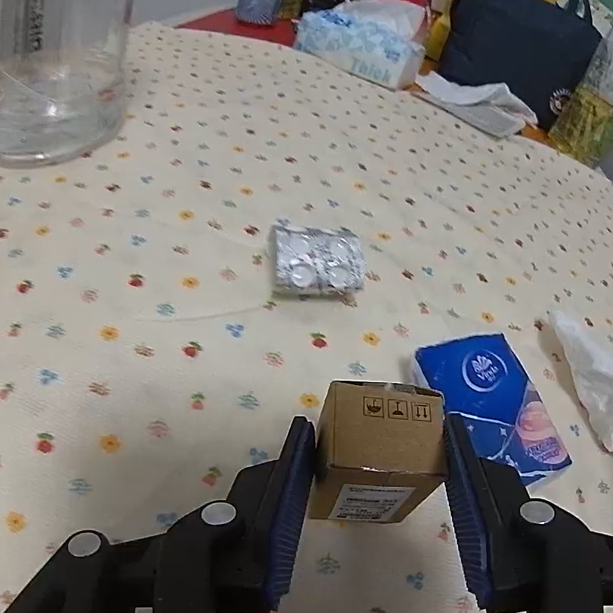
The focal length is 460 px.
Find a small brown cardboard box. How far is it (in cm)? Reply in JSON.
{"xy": [383, 455], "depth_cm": 11.0}
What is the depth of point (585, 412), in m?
0.231
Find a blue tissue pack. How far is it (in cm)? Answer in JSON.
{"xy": [494, 403], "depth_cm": 18.3}
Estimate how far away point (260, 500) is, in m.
0.081
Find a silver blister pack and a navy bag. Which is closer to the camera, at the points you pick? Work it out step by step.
Silver blister pack: at (316, 269), depth ~ 20.4 cm
Navy bag: at (516, 39), depth ~ 53.6 cm
Comparison: 20.4 < 53.6
Answer: silver blister pack
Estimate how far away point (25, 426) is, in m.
0.127
